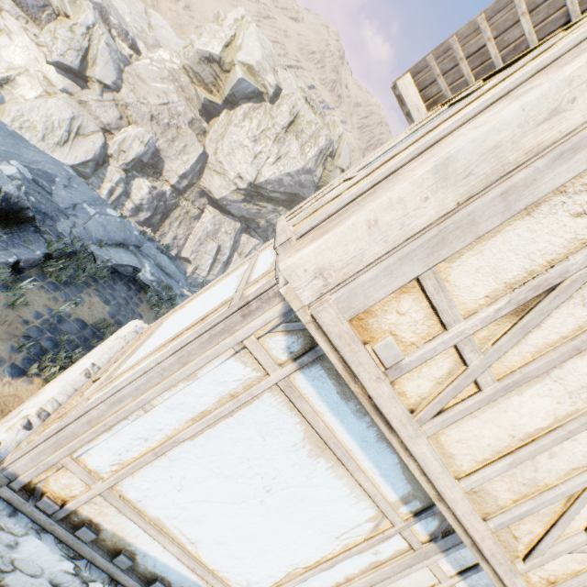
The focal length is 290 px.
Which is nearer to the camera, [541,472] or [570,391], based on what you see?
[570,391]

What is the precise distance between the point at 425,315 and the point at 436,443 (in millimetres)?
837

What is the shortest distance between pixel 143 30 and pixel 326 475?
43103mm

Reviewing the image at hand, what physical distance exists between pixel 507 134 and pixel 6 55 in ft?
101

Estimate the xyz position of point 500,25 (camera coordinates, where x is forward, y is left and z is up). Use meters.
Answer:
(4.12, -2.90, 3.77)

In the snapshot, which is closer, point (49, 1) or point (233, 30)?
point (49, 1)

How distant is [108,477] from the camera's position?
242 cm

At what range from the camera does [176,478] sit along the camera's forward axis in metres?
2.48

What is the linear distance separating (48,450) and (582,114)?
13.0ft

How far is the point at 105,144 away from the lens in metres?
23.6

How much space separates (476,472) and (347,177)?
3085 millimetres

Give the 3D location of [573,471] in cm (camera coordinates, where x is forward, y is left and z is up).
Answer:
(188, -179, -114)

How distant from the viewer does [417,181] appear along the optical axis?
1.35 meters

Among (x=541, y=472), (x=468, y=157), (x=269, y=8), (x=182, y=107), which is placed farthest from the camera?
(x=269, y=8)

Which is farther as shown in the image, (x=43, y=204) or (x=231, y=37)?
(x=231, y=37)

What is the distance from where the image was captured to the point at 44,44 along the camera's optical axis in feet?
67.9

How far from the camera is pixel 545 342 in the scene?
1.59 metres

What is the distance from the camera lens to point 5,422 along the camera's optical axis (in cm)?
284

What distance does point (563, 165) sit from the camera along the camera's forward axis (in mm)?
1288

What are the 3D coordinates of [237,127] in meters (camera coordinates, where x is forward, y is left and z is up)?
(29.77, 5.72, 16.79)

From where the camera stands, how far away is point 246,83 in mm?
28672

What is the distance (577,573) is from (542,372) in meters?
1.90

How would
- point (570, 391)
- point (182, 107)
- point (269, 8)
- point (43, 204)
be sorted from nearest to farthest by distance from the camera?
point (570, 391) → point (43, 204) → point (182, 107) → point (269, 8)
